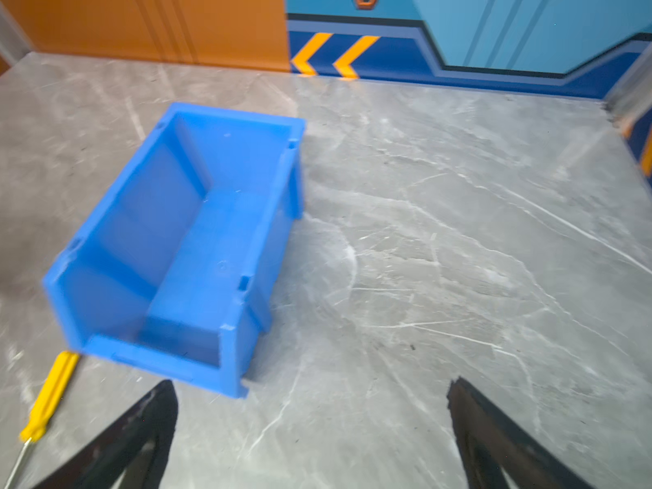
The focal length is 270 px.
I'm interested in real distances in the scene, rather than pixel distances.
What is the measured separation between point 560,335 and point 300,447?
0.27 meters

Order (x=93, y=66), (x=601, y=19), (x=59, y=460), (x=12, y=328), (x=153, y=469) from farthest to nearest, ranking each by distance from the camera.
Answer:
(x=93, y=66), (x=601, y=19), (x=12, y=328), (x=59, y=460), (x=153, y=469)

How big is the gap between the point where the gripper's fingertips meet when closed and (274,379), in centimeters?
19.2

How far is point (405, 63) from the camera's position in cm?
49.9

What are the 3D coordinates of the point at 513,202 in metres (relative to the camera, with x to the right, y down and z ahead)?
(0.244, -0.052, 0.370)

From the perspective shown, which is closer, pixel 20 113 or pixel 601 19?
pixel 601 19

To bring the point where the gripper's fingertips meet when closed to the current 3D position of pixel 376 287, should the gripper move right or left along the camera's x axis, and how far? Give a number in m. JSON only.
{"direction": "right", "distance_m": 0.061}

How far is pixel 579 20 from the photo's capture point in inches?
16.47

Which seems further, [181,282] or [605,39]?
[605,39]

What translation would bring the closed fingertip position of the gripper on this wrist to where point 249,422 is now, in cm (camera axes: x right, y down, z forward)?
(-6.5, 10.4, 15.5)

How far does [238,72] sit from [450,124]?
397 mm

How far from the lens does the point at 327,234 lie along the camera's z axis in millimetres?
343

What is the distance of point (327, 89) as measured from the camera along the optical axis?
48.6 cm

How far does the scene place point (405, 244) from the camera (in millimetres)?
338

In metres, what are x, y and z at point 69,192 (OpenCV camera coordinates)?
(-0.370, -0.071, 0.375)

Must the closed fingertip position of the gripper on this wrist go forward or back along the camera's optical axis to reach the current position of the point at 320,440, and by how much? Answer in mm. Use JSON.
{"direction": "forward", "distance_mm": 150}

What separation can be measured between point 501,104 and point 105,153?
0.65m

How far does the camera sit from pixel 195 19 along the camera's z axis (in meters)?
0.49

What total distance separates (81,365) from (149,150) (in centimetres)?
21.6

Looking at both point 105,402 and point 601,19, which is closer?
point 105,402

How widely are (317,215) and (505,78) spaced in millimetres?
433

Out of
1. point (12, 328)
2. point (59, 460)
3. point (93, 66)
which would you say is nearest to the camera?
point (59, 460)

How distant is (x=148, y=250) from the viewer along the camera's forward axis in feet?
0.92

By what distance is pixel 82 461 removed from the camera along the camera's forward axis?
2.40 inches

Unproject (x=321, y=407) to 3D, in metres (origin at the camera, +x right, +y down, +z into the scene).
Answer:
(-0.005, 0.141, 0.257)

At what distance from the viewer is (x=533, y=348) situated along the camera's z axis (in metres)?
0.28

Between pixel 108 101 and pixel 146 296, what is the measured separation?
0.40 m
